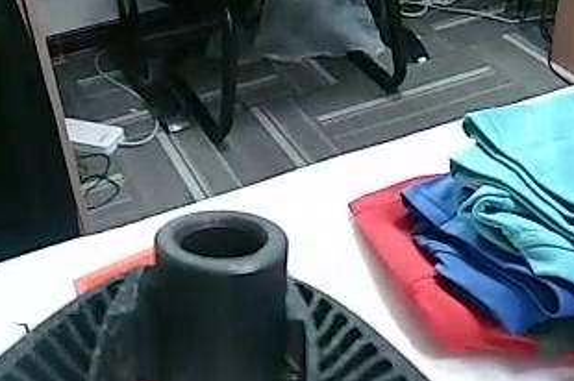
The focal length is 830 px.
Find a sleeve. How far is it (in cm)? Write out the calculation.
Pixel: (223, 361)
Edge pixels: (158, 342), (286, 349)
Apparent span = sqrt((286 - 158)^2 + (349 - 342)^2) = 128 px
True span: about 2.0 cm
Distance = focal length * true span / apparent span = 830 * 2.0 / 128 = 13.0 cm
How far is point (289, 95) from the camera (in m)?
1.84
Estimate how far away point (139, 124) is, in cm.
179.9
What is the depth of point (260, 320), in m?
0.13
